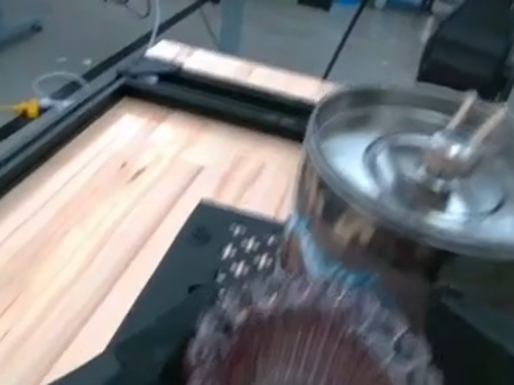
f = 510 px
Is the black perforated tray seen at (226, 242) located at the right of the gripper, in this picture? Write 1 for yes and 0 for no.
0
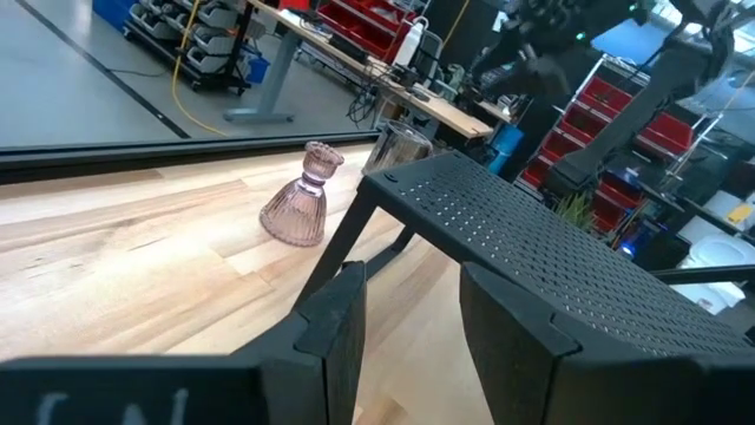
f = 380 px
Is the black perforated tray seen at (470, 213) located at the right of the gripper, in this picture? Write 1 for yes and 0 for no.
1
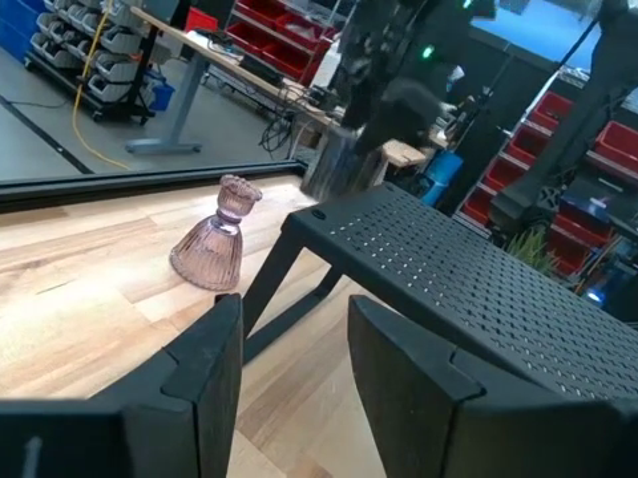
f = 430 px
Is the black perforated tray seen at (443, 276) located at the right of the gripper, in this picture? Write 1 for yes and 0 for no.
1
